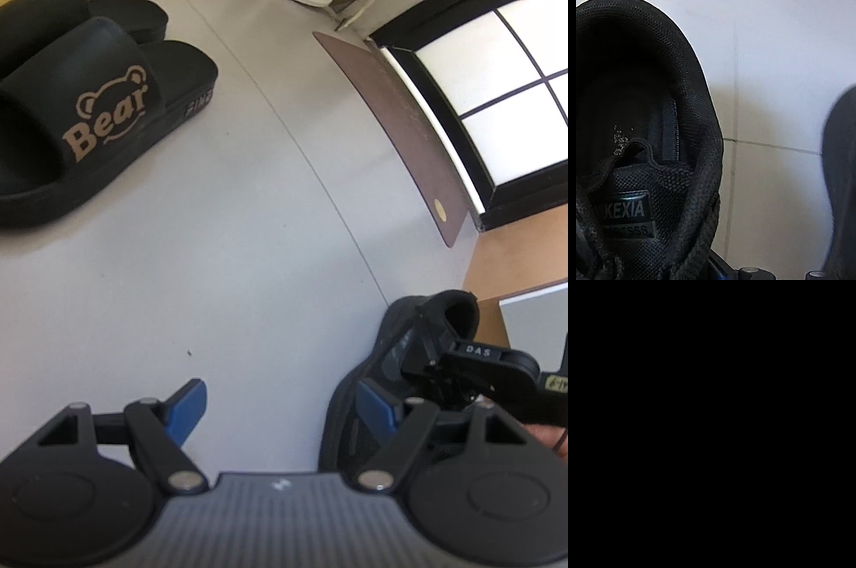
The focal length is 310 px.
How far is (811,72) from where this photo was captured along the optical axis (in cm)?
27.3

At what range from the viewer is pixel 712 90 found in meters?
0.25

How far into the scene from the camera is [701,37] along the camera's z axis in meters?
0.27

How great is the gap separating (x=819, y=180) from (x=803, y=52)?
119mm

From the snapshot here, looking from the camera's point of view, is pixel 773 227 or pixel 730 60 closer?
pixel 773 227

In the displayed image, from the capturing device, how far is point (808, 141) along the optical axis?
0.811ft

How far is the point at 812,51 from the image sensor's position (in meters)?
0.28

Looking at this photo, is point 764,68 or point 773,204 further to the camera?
point 764,68

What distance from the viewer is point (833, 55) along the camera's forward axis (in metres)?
0.29

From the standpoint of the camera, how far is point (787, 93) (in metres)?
0.26

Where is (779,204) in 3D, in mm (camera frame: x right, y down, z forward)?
(48, 46, 225)

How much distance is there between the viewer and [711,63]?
0.26 metres

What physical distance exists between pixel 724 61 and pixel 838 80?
4.34 inches

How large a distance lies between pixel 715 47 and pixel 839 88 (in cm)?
11.9

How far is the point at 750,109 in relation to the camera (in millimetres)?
249

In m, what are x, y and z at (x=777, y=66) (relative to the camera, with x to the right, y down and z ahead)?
(0.057, -0.065, 0.269)

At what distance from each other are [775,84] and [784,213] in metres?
0.11

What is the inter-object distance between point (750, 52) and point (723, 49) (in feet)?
0.08

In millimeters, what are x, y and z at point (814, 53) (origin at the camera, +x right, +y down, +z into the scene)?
(97, -83, 283)

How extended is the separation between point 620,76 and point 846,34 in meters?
0.26

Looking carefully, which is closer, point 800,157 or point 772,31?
point 800,157
